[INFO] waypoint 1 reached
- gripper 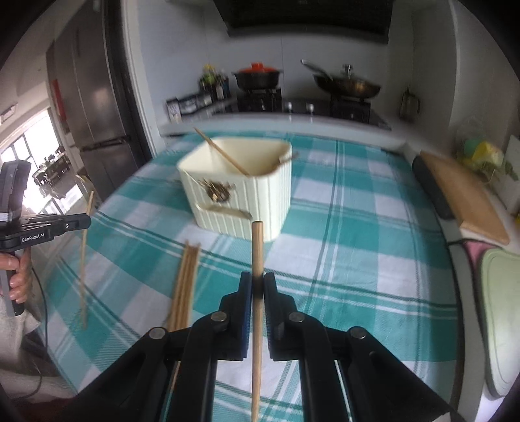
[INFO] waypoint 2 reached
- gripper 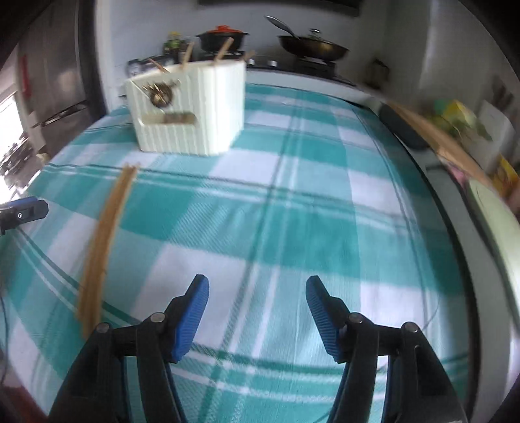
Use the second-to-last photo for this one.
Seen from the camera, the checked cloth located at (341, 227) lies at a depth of 34 centimeters.
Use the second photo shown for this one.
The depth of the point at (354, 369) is 5 centimeters.
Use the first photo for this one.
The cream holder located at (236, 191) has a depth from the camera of 26 centimeters.
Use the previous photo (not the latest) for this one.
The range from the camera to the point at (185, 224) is 37 centimeters.
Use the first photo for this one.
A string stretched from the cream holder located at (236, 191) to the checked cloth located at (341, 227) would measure 20 centimeters.
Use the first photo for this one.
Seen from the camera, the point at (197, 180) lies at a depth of 28 centimeters.
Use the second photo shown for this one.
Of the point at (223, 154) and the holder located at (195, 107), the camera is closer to the holder located at (195, 107).
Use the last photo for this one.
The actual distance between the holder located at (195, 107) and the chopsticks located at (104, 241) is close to 18 centimeters.
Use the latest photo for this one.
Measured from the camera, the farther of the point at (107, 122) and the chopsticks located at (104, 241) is the point at (107, 122).
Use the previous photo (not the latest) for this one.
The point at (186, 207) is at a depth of 41 centimeters.
